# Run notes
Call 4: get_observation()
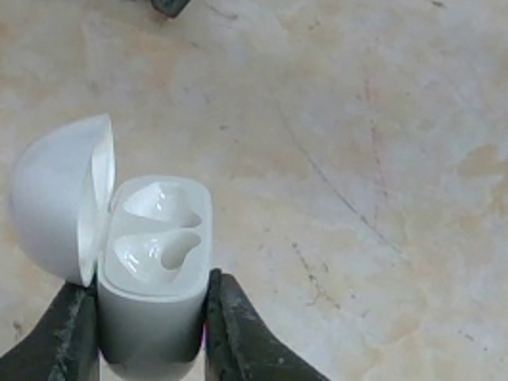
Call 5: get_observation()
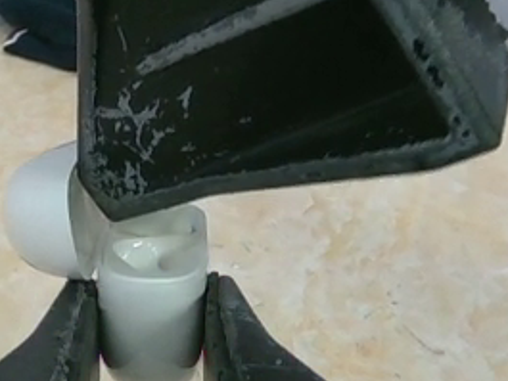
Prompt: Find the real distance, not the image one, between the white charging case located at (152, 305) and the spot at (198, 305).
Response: It's about 0.4 in.

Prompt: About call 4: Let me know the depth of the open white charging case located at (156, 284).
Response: The open white charging case located at (156, 284) sits about 5.0 in away.

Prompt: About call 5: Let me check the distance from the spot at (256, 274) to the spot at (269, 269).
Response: The distance is about 0.4 in.

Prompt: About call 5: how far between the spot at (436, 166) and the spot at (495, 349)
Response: About 14.2 in, straight-line.

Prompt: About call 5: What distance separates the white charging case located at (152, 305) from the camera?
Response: About 5.0 in from the camera.

